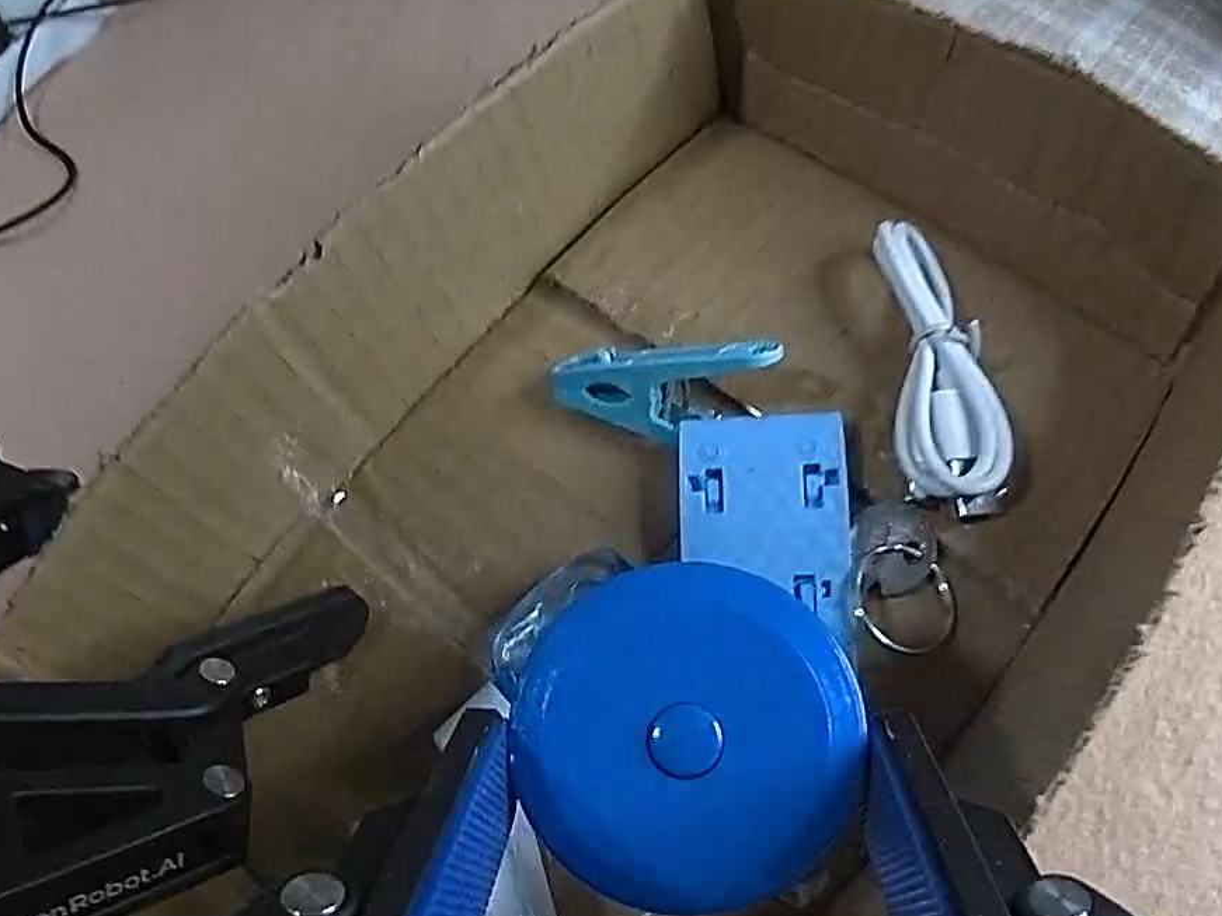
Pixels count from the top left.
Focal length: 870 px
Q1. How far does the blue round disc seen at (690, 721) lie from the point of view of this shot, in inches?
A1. 4.4 inches

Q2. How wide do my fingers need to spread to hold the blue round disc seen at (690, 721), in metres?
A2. 0.048 metres

